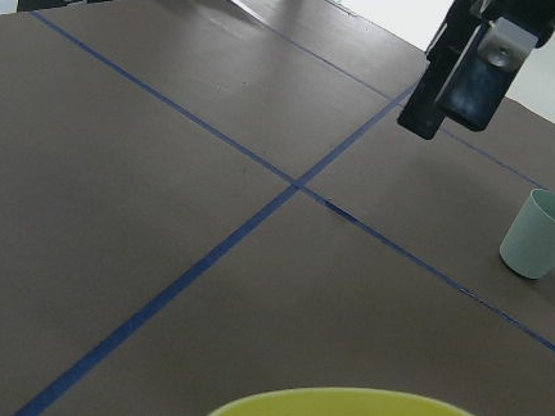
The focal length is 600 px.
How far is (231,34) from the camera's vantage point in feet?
3.187

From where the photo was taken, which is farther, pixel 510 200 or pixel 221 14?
pixel 221 14

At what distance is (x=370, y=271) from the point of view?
0.585 meters

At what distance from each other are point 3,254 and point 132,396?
142mm

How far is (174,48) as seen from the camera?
0.836m

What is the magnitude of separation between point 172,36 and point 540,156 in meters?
0.689

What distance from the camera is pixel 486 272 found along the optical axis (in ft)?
2.204

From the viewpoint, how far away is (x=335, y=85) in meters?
0.970

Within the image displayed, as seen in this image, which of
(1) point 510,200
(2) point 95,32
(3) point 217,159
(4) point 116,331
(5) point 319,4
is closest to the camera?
(4) point 116,331

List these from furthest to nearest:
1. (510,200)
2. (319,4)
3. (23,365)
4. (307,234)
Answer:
(319,4)
(510,200)
(307,234)
(23,365)

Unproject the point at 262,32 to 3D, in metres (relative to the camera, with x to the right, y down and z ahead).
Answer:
(-0.026, -0.308, 1.037)

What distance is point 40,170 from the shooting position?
0.516m

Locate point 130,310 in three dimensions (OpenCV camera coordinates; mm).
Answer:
(-105, 73, 431)

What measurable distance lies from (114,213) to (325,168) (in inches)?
11.63

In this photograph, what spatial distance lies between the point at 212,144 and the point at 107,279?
0.846 feet

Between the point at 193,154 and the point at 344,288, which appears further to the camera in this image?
the point at 193,154

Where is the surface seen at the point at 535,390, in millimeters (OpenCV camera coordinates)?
(232, 165, 536)

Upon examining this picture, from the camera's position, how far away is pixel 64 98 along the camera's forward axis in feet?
2.045

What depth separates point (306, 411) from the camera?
0.163 m

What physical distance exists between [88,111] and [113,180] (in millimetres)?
117

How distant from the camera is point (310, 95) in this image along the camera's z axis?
0.892m

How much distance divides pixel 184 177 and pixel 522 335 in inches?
14.73

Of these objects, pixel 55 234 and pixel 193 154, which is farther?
pixel 193 154
